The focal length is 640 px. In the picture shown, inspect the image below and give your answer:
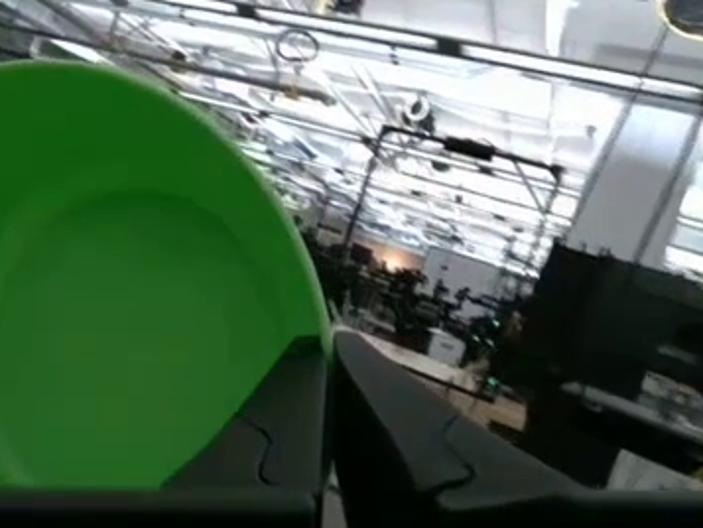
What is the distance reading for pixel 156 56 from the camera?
16.284ft

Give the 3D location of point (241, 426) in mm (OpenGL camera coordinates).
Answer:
(-12, -18, -69)

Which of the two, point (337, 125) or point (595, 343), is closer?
point (595, 343)

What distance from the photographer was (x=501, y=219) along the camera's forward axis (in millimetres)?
3776

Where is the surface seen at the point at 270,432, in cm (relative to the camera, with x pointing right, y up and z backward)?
(-0.9, -1.8, -6.8)

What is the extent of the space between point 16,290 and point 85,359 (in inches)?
1.01

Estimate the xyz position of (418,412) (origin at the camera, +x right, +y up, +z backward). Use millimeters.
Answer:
(7, -17, -76)

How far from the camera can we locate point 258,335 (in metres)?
0.142

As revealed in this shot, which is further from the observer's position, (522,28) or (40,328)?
(522,28)

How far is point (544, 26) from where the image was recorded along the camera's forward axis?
13.578 ft

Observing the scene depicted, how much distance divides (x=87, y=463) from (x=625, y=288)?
2.603 m

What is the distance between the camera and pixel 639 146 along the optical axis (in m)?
3.976

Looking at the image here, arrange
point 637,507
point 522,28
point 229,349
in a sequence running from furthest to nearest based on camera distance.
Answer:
point 522,28
point 229,349
point 637,507

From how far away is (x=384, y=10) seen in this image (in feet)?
14.013

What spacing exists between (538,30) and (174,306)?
14.640 ft

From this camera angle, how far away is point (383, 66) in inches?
181.98

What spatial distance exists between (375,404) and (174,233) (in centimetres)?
8.5

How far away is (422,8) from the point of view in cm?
424.3

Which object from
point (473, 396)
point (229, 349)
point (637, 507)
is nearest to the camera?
point (637, 507)

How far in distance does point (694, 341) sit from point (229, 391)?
2.532 metres

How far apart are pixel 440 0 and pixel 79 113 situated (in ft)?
14.729

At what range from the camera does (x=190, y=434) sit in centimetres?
14.1

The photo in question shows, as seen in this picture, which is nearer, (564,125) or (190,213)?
(190,213)
